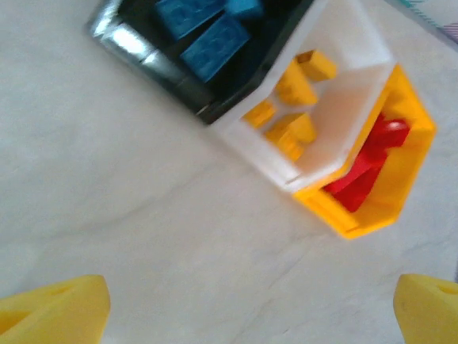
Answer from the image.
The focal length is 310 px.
**Question:** Would the part of the yellow-orange bin at (398, 101) survive a crop that discards the left half of the image?
A. yes
B. no
**Answer:** A

**Question:** After exchanging the two side halves of this picture, would the right half contain the part of the yellow-orange bin at (398, 101)?
A. no
B. yes
**Answer:** A

